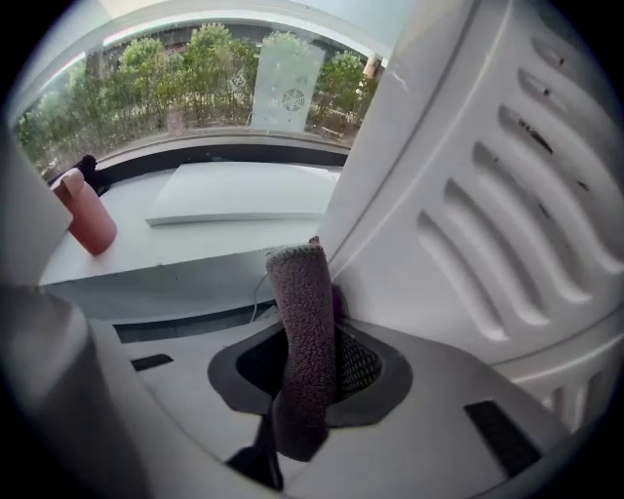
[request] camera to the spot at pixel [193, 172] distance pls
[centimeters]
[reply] 25.4 centimeters.
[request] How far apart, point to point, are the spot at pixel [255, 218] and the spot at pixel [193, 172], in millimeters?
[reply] 206 millimeters.
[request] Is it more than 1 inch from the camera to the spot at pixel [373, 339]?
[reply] Yes.
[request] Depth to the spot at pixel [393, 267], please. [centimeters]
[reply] 6.4 centimeters.
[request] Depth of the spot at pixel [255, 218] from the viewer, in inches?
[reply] 9.4 inches.
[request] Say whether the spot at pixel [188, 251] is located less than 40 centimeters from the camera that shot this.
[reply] Yes.
